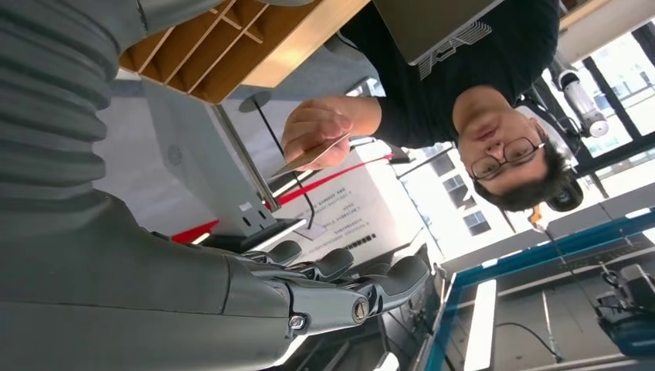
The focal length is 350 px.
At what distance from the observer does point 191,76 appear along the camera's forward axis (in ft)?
1.285

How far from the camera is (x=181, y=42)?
0.352m

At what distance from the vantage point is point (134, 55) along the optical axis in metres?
0.347

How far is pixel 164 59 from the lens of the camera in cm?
36.7
